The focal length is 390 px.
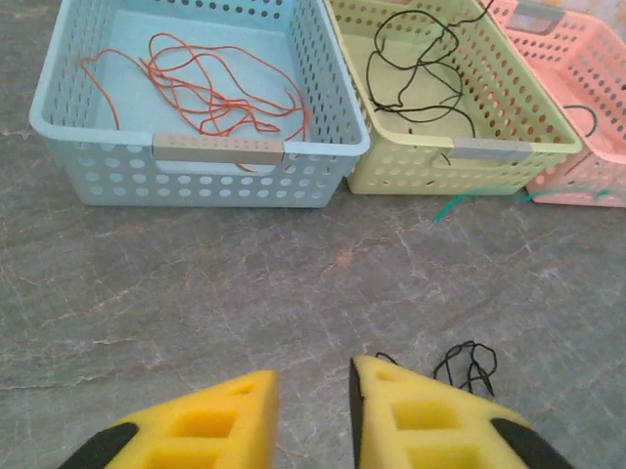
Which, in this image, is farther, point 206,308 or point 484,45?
point 484,45

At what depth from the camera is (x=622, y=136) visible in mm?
501

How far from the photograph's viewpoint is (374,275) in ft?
1.03

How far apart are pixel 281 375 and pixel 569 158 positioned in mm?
334

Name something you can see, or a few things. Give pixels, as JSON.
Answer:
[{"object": "green strand", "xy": [449, 207]}]

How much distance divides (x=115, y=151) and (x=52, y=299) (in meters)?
0.10

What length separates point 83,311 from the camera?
0.801ft

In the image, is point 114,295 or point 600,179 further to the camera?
point 600,179

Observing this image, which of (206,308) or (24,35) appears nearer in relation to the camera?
(206,308)

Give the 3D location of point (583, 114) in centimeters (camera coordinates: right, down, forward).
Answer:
(39.2, -17.2, 54.3)

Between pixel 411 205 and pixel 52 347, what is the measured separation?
0.30 meters

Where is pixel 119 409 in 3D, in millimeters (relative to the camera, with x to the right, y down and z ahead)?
(-109, 101, 220)

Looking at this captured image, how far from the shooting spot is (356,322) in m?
0.29

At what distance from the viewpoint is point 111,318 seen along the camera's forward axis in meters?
0.25

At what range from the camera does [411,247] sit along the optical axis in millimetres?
339

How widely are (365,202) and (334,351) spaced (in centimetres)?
14.4

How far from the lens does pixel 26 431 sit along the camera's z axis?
0.20 metres

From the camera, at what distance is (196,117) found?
0.36 m
